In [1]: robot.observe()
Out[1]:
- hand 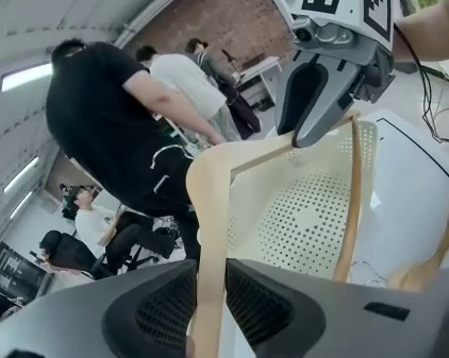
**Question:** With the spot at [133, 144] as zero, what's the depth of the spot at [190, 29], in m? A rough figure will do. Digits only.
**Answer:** 1.8

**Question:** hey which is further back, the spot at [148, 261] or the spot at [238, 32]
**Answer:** spot at [238, 32]

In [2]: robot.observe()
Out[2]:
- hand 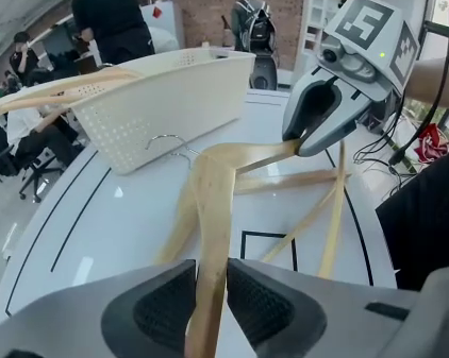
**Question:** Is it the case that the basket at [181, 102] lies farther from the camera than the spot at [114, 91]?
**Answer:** Yep

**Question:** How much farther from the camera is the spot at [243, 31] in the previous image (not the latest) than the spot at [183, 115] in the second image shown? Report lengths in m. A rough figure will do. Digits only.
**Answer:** 2.1

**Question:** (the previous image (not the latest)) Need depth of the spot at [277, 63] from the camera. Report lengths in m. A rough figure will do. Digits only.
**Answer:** 2.3

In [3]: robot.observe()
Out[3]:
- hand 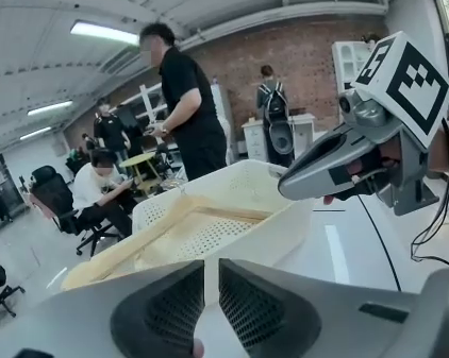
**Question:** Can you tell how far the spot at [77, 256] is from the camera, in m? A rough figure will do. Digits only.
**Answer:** 1.5

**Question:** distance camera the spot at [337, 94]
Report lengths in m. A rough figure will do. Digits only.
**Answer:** 2.6

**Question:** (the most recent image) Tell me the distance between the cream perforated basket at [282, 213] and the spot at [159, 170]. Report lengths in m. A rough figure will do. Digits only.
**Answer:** 3.1

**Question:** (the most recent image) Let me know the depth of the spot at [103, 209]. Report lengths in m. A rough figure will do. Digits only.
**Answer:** 1.3

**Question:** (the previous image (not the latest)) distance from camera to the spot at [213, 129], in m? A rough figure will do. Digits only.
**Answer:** 0.3

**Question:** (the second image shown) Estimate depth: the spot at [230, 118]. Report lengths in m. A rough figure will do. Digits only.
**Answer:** 0.4

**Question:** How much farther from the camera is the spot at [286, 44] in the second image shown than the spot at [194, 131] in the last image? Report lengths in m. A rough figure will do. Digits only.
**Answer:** 1.5

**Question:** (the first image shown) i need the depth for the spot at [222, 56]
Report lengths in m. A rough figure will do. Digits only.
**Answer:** 2.6

